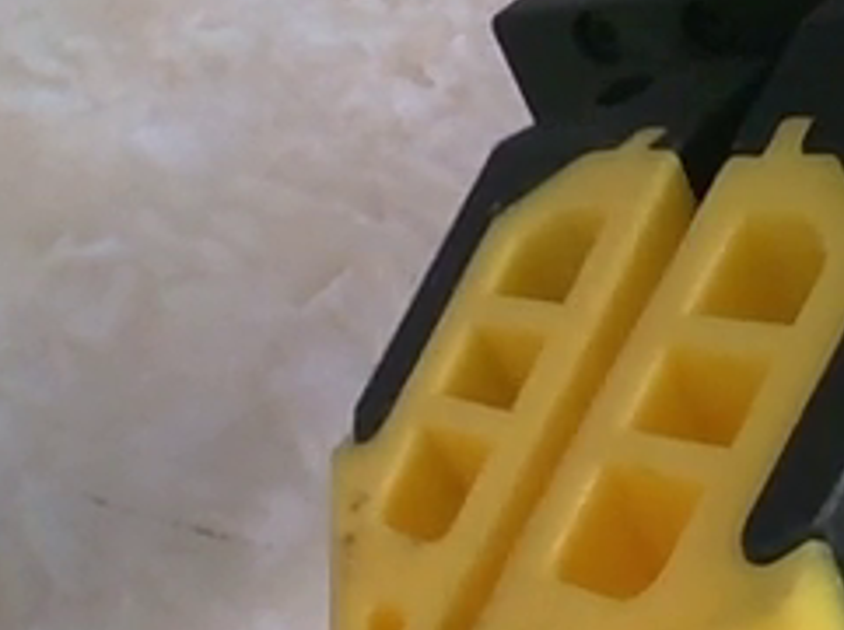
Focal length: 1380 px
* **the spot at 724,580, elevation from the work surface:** 180 millimeters
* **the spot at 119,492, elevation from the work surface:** 0 millimeters
